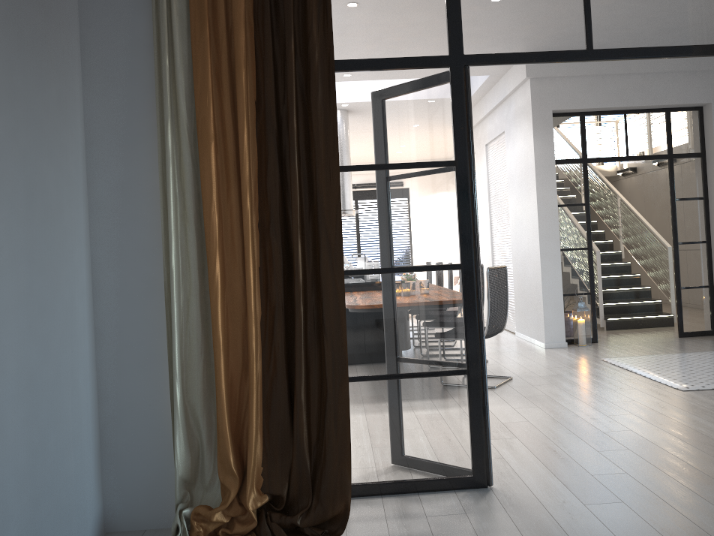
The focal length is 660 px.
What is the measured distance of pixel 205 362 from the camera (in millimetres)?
2982

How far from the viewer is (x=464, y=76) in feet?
10.7

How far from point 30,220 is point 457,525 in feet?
6.96

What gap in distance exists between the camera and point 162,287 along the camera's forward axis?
3033 mm

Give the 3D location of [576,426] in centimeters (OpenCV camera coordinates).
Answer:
(142, 102, 433)

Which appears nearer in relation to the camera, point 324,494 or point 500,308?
point 324,494

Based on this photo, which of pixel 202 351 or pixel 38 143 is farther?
pixel 202 351

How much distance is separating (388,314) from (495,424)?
1632mm

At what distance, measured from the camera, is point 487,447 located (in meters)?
3.30

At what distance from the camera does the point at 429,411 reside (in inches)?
130

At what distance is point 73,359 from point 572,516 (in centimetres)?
223

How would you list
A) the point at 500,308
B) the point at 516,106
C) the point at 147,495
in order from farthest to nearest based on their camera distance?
the point at 516,106 → the point at 500,308 → the point at 147,495

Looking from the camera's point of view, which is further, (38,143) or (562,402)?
(562,402)

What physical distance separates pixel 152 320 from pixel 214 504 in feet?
2.82

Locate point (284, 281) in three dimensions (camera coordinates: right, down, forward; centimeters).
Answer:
(-32, 6, 295)

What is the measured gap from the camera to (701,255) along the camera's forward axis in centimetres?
779

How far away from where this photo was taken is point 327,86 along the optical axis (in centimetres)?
290

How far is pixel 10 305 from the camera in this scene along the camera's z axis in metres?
2.27

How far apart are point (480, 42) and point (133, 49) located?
1664mm

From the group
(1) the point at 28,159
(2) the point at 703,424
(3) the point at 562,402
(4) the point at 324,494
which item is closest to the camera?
(1) the point at 28,159

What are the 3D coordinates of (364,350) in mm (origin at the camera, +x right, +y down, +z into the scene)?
(39, 404, 3291)

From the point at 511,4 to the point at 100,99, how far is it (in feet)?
6.68

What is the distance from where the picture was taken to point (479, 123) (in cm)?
1008
